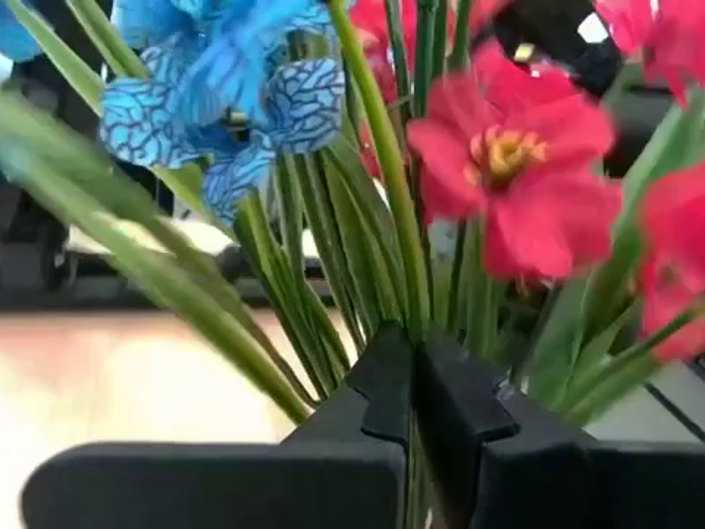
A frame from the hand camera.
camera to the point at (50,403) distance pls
320 mm, roughly.
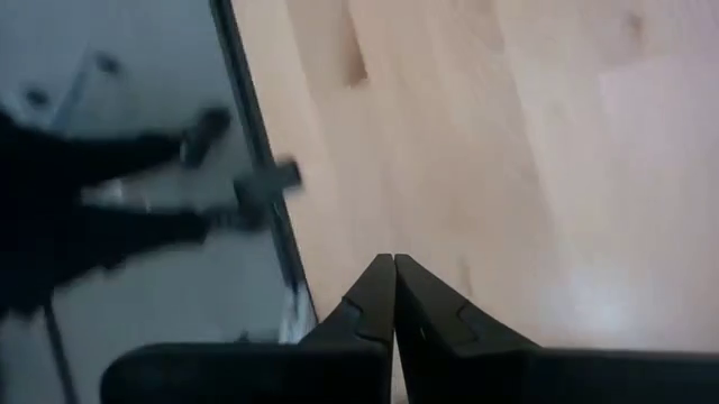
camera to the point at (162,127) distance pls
1300 mm, roughly.
